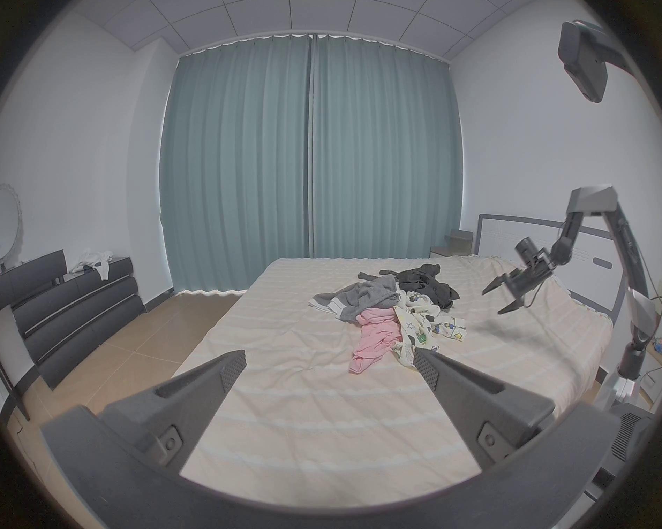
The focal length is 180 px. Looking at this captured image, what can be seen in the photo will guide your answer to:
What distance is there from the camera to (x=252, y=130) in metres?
1.347

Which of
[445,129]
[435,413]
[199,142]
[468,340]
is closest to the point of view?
[435,413]

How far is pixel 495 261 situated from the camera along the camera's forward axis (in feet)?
3.382

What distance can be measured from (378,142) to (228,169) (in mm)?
1439

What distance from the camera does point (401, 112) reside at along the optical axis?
142.7cm

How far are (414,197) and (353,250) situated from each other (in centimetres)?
84.9

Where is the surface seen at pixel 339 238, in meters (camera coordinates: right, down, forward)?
(0.085, -0.250, 1.721)

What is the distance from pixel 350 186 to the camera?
1598 millimetres

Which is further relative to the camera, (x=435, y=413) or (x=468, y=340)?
(x=468, y=340)

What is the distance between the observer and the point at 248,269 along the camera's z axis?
5.622 feet

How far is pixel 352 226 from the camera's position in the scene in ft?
5.581

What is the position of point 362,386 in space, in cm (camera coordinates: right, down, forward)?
(6.8, 26.6, 34.4)

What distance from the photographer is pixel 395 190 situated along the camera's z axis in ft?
5.404

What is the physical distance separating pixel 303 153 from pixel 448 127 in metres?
1.662

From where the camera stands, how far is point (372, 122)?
1.442 m

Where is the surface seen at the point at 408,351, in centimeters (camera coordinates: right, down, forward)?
(20.7, 23.2, 43.2)

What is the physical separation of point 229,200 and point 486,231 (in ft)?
8.199

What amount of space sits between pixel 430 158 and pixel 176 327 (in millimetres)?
2875

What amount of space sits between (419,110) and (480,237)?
1.480 meters

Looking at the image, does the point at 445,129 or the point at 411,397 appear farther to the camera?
the point at 445,129

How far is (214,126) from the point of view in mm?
1277

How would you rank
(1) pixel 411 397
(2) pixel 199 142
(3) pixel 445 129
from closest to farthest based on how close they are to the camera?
(1) pixel 411 397 → (2) pixel 199 142 → (3) pixel 445 129

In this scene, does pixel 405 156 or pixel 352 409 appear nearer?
pixel 352 409
